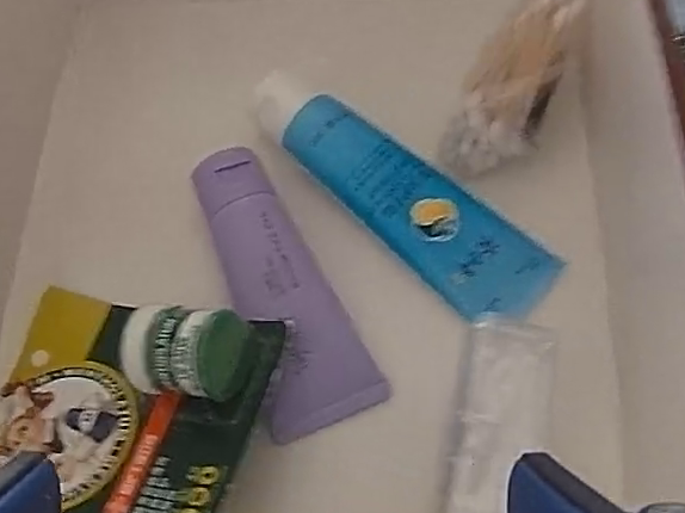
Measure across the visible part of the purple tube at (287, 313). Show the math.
Actual size ≈ 11.3 cm
Opposite edges: (216, 153), (335, 422)
Size in the image = √((335 − 216)² + (422 − 153)²) = 294 px
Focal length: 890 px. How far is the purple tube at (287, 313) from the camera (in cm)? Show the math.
Distance from the camera = focal length × actual size / size in the image = 890 × 11.3 / 294 = 34.2 cm
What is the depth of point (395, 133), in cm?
37.6
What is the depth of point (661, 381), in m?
0.254
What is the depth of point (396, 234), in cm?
34.1
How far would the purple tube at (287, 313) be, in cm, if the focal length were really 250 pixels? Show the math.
Distance from the camera = focal length × actual size / size in the image = 250 × 11.3 / 294 = 9.6 cm
